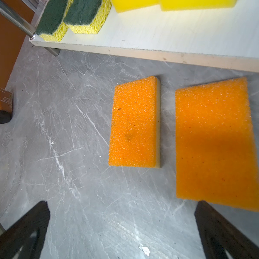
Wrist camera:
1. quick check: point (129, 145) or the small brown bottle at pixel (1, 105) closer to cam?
point (129, 145)
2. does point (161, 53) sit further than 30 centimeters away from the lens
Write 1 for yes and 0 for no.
0
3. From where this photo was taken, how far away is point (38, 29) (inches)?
approximately 10.5 inches
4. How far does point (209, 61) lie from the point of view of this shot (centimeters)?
approximately 13.1 centimeters
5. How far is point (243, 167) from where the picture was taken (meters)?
approximately 0.133 meters
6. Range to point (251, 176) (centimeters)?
approximately 12.9 centimeters
